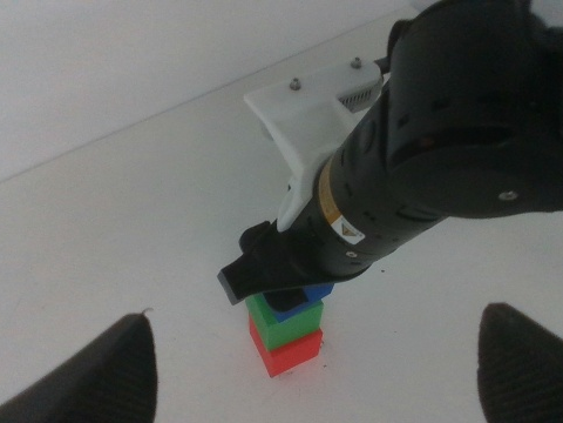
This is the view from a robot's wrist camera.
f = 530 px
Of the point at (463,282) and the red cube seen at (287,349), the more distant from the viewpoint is the point at (463,282).
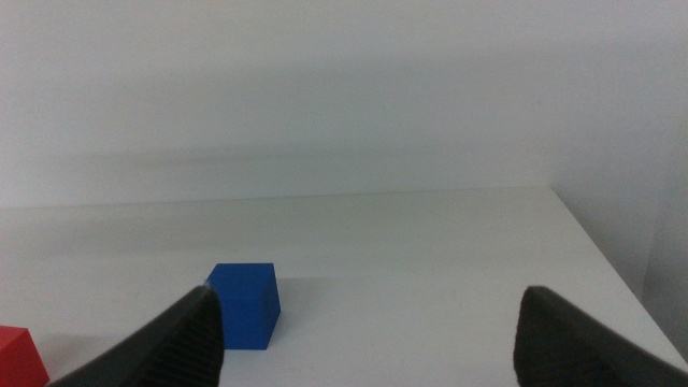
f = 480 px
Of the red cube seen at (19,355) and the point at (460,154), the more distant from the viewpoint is the point at (460,154).
